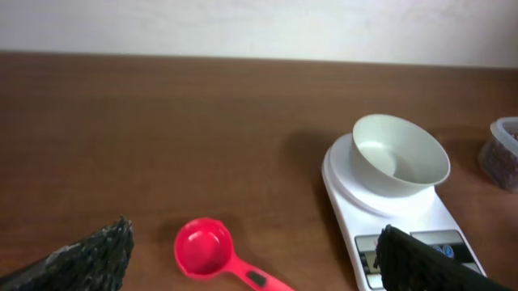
The scoop seen at [205, 255] is located 208 millimetres from the end effector's fingertips.
For the round white bowl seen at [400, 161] versus the scale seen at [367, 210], the item nearer the tool tip is the scale.
